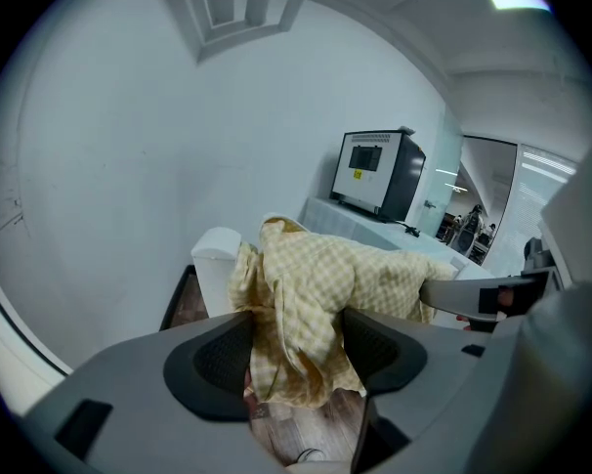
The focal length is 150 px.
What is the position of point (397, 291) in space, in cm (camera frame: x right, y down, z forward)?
(7.7, 4.2, 9.6)

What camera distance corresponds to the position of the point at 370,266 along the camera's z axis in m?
0.094

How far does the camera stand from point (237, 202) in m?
0.992

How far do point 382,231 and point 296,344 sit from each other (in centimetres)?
63.8

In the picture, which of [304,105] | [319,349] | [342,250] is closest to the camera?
[319,349]

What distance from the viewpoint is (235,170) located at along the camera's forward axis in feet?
2.946

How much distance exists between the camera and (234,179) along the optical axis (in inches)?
36.21

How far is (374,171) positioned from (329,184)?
0.450m

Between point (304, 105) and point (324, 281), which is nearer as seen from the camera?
point (324, 281)

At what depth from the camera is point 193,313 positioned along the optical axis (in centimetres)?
80.8

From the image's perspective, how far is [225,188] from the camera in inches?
36.41

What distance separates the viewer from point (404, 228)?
0.763 meters

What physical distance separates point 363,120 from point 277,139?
72.2 cm

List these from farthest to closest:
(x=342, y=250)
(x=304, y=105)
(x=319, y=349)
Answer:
(x=304, y=105) → (x=342, y=250) → (x=319, y=349)

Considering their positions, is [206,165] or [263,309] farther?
[206,165]

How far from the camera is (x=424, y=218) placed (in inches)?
61.97

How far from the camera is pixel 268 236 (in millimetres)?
96

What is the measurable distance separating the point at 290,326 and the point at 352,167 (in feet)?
3.125

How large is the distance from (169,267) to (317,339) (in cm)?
122.2

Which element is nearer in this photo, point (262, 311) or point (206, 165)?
point (262, 311)

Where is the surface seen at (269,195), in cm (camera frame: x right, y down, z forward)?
(-19.4, -29.6, 103.2)

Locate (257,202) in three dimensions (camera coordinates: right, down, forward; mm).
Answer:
(-278, -247, 1032)

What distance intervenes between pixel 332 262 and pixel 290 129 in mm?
1076
